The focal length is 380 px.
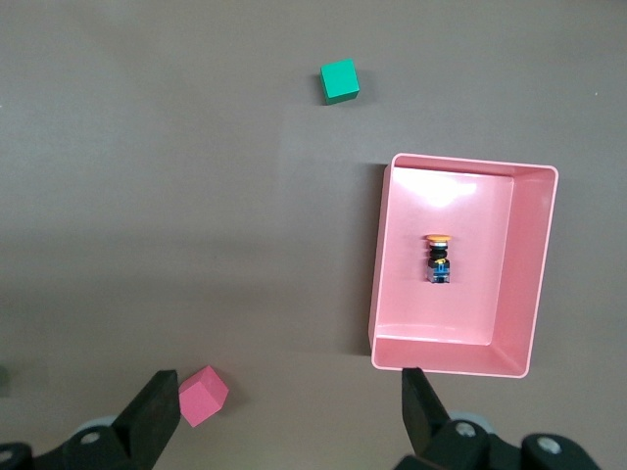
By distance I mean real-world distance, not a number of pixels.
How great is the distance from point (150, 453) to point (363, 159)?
0.56 meters

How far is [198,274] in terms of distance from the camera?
65.4 cm

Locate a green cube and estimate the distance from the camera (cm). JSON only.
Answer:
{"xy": [338, 80], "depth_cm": 57.2}

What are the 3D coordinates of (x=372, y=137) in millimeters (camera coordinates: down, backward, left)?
(-164, -627, -94)

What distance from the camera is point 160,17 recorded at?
60.0 cm

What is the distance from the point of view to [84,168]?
0.63 metres

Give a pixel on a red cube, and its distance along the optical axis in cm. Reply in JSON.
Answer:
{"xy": [202, 395], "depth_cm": 61.8}

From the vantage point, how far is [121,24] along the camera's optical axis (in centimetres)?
60.1

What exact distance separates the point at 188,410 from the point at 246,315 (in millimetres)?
178

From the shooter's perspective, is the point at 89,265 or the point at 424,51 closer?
the point at 424,51

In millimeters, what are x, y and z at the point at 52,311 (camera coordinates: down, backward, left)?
(133, -660, 463)

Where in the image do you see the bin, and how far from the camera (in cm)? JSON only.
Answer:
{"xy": [452, 353], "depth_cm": 63.9}

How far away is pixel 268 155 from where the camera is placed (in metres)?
0.63

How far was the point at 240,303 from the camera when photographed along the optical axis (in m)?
0.66

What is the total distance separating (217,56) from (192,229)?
286mm

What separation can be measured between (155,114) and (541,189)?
625 millimetres

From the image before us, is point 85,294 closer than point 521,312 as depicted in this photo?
No

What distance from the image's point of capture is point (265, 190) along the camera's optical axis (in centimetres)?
63.7

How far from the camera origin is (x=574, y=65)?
61.2 cm
